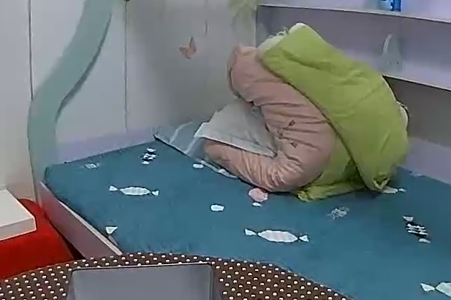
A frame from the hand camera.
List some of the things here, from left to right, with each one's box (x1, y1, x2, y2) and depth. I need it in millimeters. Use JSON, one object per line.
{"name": "pink pillow", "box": [205, 46, 336, 192], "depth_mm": 1392}
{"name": "green blanket", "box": [260, 25, 408, 199], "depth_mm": 1378}

